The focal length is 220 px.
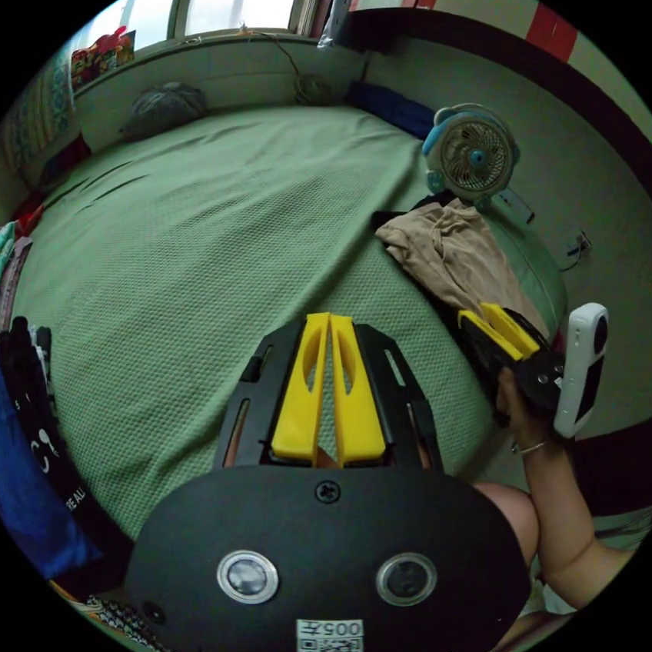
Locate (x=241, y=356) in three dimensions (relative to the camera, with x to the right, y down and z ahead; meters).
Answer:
(-0.091, 0.032, 0.223)

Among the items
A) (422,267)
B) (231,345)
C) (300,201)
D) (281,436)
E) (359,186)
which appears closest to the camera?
(281,436)

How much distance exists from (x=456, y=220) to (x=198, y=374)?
483 mm

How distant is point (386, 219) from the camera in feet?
1.058

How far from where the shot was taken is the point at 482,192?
431 millimetres

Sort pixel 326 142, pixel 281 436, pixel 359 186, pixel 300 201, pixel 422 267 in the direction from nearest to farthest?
pixel 281 436, pixel 422 267, pixel 300 201, pixel 359 186, pixel 326 142

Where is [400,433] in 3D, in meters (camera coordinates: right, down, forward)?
(0.025, 0.036, 0.066)

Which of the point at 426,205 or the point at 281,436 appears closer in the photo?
the point at 281,436

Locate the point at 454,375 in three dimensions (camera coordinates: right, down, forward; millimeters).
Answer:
(173, 67, 257)

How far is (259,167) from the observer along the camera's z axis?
389mm

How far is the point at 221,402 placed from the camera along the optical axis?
0.654ft

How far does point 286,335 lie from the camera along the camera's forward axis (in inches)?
4.10

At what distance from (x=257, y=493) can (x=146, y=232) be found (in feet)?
1.369

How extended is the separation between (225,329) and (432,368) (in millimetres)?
261

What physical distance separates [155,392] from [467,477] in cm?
40.6

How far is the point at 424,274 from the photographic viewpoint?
0.289m

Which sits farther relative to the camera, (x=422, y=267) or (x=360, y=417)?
(x=422, y=267)

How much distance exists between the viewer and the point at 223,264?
0.881ft

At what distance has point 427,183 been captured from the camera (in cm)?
46.3

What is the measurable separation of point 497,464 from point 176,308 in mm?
508

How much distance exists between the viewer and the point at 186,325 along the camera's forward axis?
22.7cm

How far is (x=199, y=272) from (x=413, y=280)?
0.304m

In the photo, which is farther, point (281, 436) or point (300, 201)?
point (300, 201)
